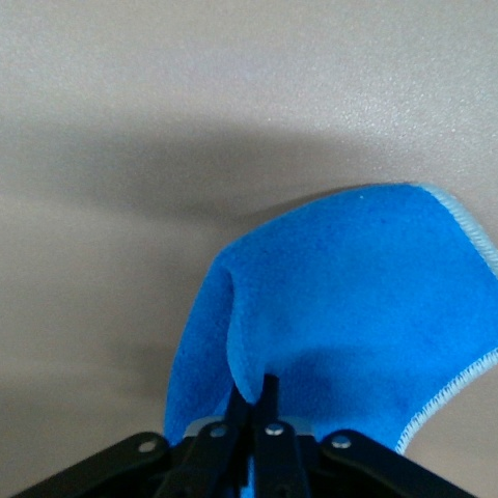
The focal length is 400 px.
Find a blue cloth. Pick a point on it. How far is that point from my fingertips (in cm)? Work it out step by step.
Where the fingertips would meet: pixel (257, 396), depth ~ 16.4 cm
Blue cloth: pixel (371, 296), depth ~ 15.1 cm
Ahead = object depth - fingertip depth = 15.1 - 16.4 = -1.3 cm
Right of the fingertips ~ 4.4 cm
Down from the fingertips ~ -4.3 cm
Straight-line distance = sqrt(ahead**2 + right**2 + down**2) = sqrt((-1.3)**2 + 4.4**2 + (-4.3)**2) = 6.3 cm
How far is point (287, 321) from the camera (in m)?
0.148
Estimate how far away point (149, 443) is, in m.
0.109
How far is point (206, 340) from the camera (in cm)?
15.1
